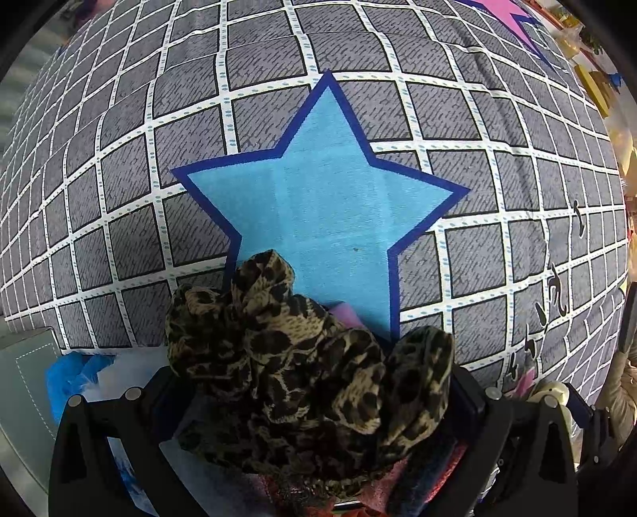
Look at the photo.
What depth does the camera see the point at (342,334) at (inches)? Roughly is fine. 3 in
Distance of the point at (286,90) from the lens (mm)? 81 mm
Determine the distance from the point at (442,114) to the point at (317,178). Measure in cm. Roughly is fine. 7 cm
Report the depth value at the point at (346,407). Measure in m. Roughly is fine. 0.06 m
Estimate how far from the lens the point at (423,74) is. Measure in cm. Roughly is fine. 8 cm
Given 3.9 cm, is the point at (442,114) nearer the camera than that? No
